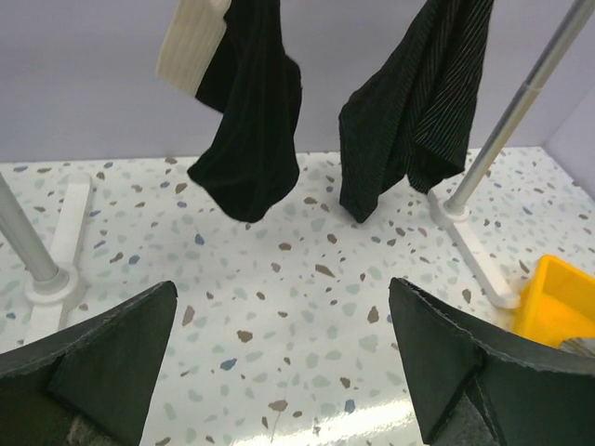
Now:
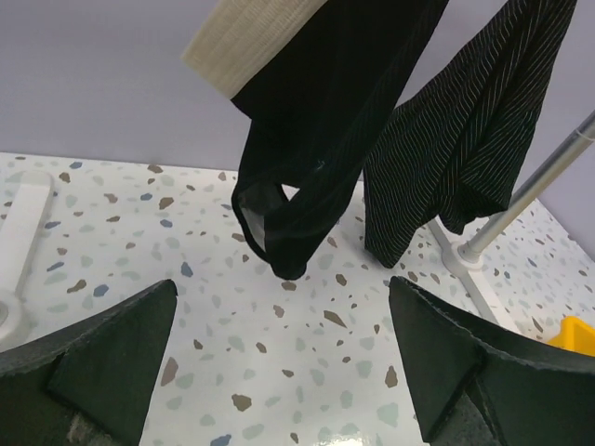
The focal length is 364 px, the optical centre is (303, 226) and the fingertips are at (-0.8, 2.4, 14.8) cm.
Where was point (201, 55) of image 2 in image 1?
[166, 70]
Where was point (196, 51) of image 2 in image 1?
[162, 68]
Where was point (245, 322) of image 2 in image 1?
[248, 277]
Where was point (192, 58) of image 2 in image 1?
[162, 72]
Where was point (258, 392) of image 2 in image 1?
[258, 328]
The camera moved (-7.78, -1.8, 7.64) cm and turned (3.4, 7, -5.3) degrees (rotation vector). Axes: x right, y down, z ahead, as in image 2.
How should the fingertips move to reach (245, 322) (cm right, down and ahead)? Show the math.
Same point in image 1: (248, 277)
Lens distortion: small
With the camera's turn undone = (248, 277) rotated by (-3.4, -7, 5.3) degrees = (195, 293)
Shift in x = 195 - 245 = -50 px
Pixels from centre = 195 - 303 = -108 px
Depth = (focal length * move right - pixels from centre * move ahead) / shift = (364 * (-7.78) - (-108) * 7.64) / (-50) = (-2831.92 - (-825.12)) / (-50) = -2006.8 / (-50) = 40.1 cm
Right of the camera ≈ -6.4 cm
Down from the camera ≈ 10.7 cm
Offset = (right, down, depth) - fingertips = (-6.4, 10.7, 40.1) - (-0.8, 2.4, 14.8) = (-5.6, 8.3, 25.3) cm
Between the fingers? no
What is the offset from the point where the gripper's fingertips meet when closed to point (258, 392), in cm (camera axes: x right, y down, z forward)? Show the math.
Same point in image 1: (258, 328)
Lens distortion: small
With the camera's turn undone = (258, 328) rotated by (-3.4, -7, 5.3) degrees = (200, 348)
Shift in x = 200 - 258 = -58 px
Pixels from centre = 200 - 303 = -103 px
Depth = (focal length * move right - pixels from centre * move ahead) / shift = (364 * (-7.78) - (-103) * 7.64) / (-58) = (-2831.92 - (-786.92)) / (-58) = -2045 / (-58) = 35.3 cm
Right of the camera ≈ -4.3 cm
Down from the camera ≈ 16.3 cm
Offset = (right, down, depth) - fingertips = (-4.3, 16.3, 35.3) - (-0.8, 2.4, 14.8) = (-3.5, 13.9, 20.5) cm
Between the fingers? no
